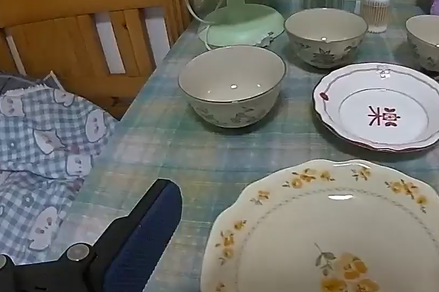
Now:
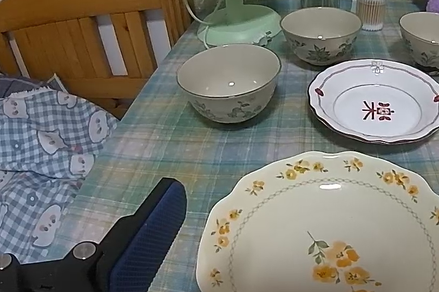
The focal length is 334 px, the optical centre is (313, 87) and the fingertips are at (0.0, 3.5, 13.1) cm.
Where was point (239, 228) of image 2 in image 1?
[244, 239]
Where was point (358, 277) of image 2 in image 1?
[367, 289]
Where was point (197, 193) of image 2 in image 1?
[199, 201]
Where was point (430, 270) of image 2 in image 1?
out of view
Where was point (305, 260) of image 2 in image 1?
[312, 272]
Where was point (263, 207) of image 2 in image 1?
[268, 217]
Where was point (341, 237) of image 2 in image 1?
[349, 248]
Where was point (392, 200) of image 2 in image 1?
[401, 210]
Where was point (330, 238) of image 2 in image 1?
[338, 249]
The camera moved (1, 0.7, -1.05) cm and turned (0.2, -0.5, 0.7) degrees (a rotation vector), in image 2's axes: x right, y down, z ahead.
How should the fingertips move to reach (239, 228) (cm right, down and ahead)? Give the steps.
Same point in image 1: (244, 239)
Lens distortion: too large to triangulate
Estimated depth ≈ 26.3 cm
Right of the camera ≈ -6.4 cm
Down from the camera ≈ 12.1 cm
Offset = (right, down, depth) - fingertips = (-6.4, 12.1, 26.3) - (0.0, 3.5, 13.1) = (-6.4, 8.6, 13.2) cm
Between the fingers? no
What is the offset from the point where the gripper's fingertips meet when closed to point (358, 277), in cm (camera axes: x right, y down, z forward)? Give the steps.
Same point in image 1: (367, 289)
Lens distortion: too large to triangulate
Estimated depth ≈ 23.7 cm
Right of the camera ≈ 3.6 cm
Down from the camera ≈ 15.5 cm
Offset = (right, down, depth) - fingertips = (3.6, 15.5, 23.7) - (0.0, 3.5, 13.1) = (3.6, 12.0, 10.6) cm
Between the fingers? no
